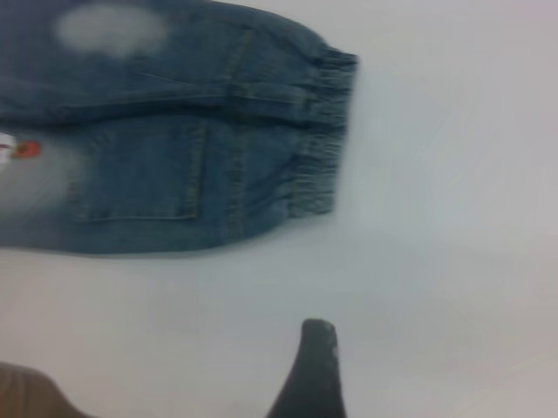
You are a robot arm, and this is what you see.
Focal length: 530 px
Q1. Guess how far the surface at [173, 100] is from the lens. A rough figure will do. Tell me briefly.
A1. The range from the camera to the surface at [173, 100] is 21 in.

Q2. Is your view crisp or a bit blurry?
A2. A bit blurry

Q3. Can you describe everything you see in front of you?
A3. A folded blue denim garment with visible seams and a gathered elastic edge lies on a plain, pale surface. Dark, blurry shapes poke in from the bottom of the view, one near the middle and a brownish one in the left corner. A small bit of red or orange and white shows at the left edge, and the right side of the surface is empty.

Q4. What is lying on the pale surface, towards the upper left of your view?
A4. A folded denim garment

